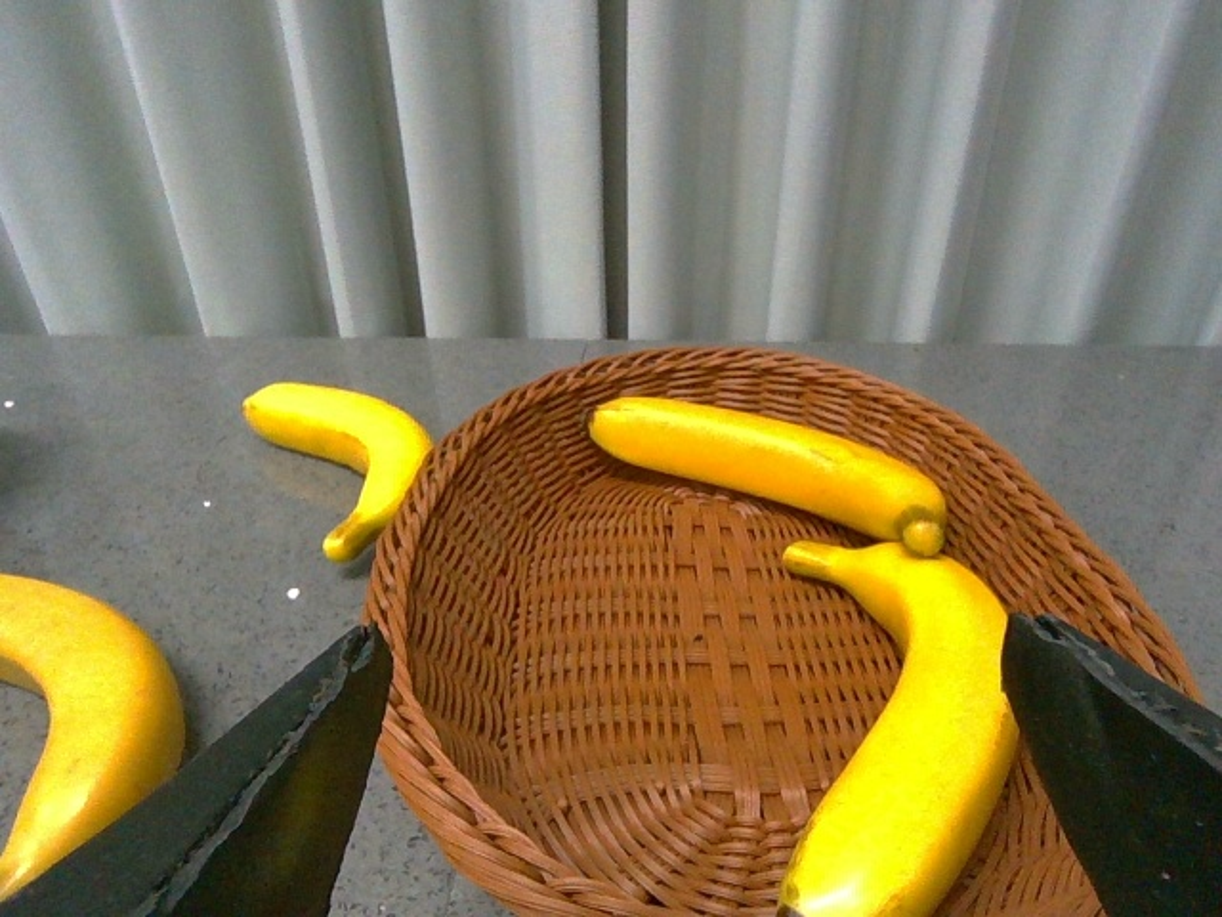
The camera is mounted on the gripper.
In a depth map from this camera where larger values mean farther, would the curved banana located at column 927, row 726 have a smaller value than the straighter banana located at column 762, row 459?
yes
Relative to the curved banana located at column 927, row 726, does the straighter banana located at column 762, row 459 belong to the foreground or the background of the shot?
the background
